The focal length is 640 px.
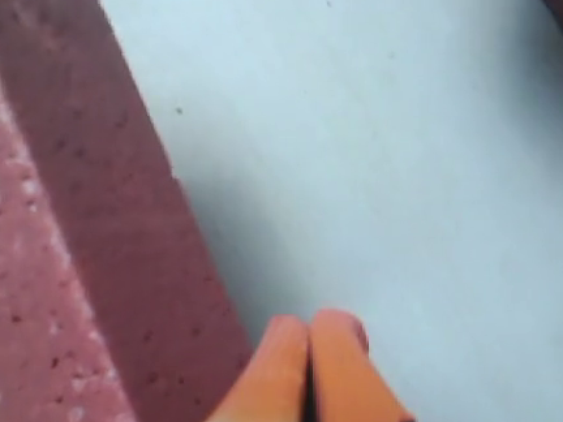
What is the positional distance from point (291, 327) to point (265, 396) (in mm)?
24

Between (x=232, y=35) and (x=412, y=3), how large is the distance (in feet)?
0.197

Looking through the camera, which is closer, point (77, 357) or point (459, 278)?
point (77, 357)

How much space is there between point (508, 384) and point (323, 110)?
0.101 metres

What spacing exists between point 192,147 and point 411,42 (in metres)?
0.079

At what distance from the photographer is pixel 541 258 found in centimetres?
18.9

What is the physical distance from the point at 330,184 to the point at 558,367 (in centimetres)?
8.7

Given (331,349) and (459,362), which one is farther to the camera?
(459,362)

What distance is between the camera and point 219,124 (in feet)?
0.685

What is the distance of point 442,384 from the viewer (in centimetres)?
18.7

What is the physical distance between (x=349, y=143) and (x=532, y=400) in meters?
0.094

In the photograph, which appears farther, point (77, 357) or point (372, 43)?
point (372, 43)

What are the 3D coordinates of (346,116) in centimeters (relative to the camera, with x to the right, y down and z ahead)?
(2.1, -3.1, 20.5)

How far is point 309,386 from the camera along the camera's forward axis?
99 mm

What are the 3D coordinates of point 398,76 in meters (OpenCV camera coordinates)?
(0.038, -0.044, 0.205)

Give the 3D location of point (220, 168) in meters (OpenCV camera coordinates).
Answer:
(-0.020, -0.014, 0.208)

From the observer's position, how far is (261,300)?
20.1cm

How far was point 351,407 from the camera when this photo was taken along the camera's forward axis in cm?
8.5

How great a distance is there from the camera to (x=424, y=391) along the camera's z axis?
187 millimetres

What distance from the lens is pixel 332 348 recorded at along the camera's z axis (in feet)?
0.334

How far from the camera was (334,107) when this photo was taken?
206mm
